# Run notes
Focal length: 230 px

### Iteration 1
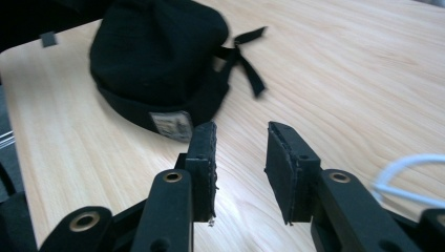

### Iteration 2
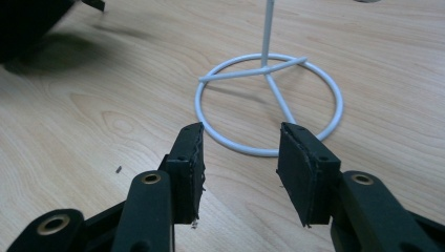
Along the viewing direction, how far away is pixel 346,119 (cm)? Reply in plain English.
From the viewpoint of this photo, pixel 346,119 is 19.3 centimeters away.

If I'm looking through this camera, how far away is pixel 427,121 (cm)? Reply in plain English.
In this image, the depth of pixel 427,121 is roughly 18.5 centimeters.

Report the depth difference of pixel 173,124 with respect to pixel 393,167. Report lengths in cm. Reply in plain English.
The extra depth of pixel 173,124 over pixel 393,167 is 4.4 centimeters.

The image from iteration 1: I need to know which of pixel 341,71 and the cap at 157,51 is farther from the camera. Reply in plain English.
Of pixel 341,71 and the cap at 157,51, the more distant from the viewpoint is pixel 341,71.

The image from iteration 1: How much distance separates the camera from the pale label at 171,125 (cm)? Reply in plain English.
The camera's distance to the pale label at 171,125 comes out to 20.1 centimeters.

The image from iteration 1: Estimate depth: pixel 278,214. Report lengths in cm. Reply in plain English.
The camera depth at pixel 278,214 is 16.5 centimeters.

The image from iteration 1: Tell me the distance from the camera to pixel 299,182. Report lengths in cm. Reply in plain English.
From the lens, pixel 299,182 is about 7.5 centimeters away.

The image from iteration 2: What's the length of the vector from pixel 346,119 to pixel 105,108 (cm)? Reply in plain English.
In the real scene, pixel 346,119 and pixel 105,108 are separated by 22.4 centimeters, point to point.

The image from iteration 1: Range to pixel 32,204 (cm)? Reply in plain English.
Pixel 32,204 has a depth from the camera of 18.0 centimeters.

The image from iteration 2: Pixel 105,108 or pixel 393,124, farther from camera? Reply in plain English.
Between pixel 105,108 and pixel 393,124, the more distant from the lens is pixel 105,108.

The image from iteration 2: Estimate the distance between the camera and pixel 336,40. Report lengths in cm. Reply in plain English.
The range from the camera to pixel 336,40 is 27.2 centimeters.

